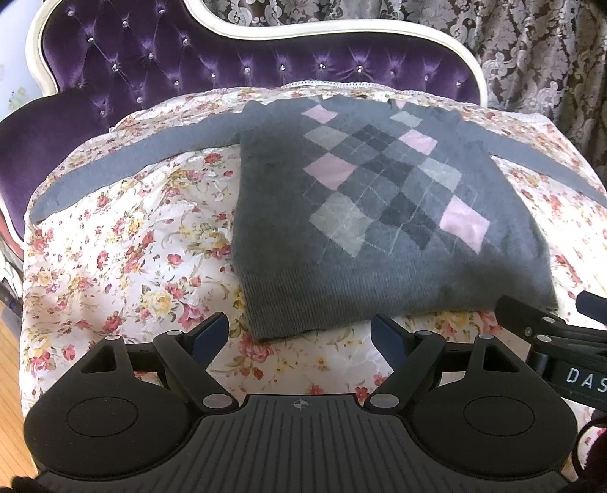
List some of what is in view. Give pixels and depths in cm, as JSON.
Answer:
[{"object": "floral cloth", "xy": [125, 265], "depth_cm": 23.9}, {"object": "small grey sweater", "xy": [379, 212], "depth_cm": 26.2}, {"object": "purple tufted sofa", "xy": [151, 64], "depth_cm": 53.6}]

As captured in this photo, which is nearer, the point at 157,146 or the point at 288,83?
the point at 157,146

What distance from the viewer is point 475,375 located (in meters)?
0.063

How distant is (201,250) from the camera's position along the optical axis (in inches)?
9.95

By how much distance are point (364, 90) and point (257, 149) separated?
14.12 inches

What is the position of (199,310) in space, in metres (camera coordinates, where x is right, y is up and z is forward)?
(-0.079, -0.046, 0.213)

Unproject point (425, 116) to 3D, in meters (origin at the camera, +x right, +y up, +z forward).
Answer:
(0.242, 0.263, 0.459)

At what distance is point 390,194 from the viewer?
28.3cm

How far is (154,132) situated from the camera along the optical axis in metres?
0.455

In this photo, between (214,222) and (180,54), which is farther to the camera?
(180,54)

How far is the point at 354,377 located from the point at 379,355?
24mm

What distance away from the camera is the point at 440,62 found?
541 mm

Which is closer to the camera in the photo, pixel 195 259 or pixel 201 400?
pixel 201 400

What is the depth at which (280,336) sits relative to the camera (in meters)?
0.195

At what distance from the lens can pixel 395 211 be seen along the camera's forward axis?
0.264m

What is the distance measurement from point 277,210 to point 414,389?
230 mm

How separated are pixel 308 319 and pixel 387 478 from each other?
163 mm

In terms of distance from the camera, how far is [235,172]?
1.130 ft
